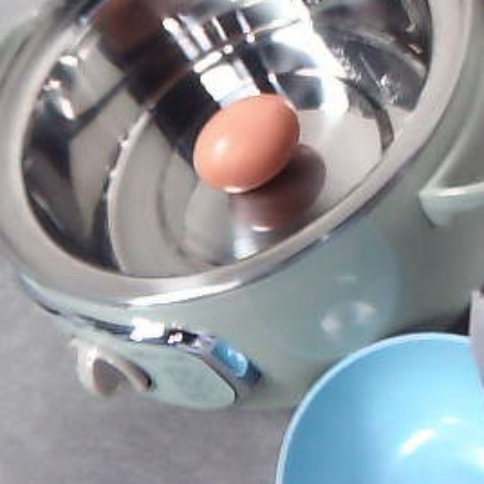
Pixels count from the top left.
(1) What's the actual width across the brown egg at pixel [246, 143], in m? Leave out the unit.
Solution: 0.056
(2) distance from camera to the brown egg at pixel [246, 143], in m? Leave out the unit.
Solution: 0.388
